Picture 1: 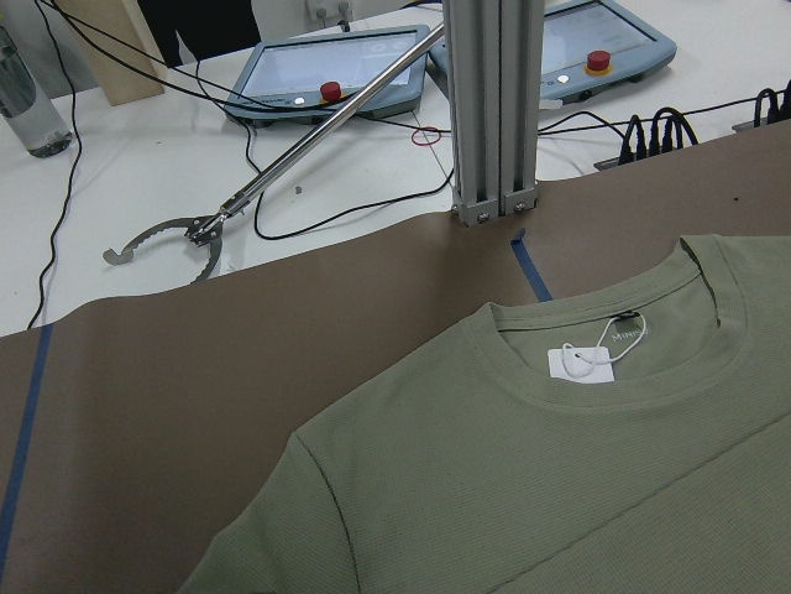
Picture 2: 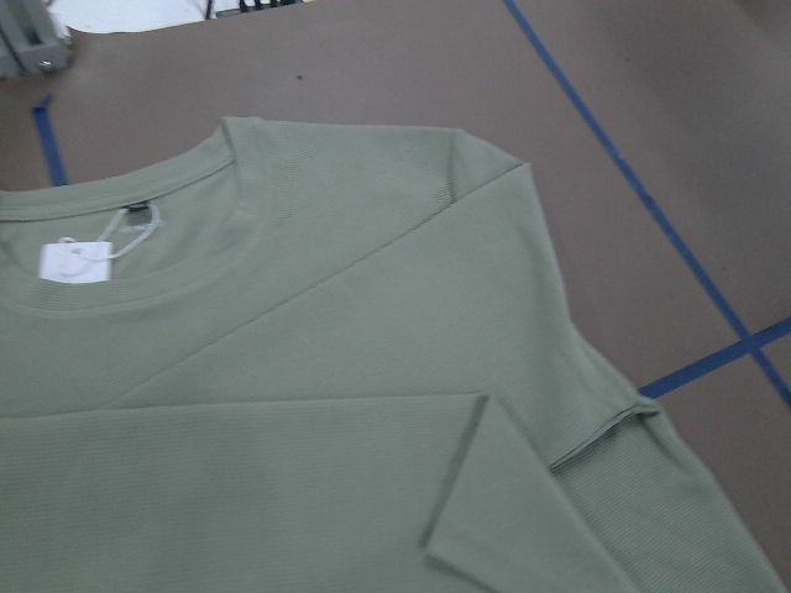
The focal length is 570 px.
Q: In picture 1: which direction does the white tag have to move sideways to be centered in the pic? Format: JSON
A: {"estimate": "left"}
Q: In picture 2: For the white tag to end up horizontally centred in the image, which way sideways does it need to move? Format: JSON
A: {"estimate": "right"}
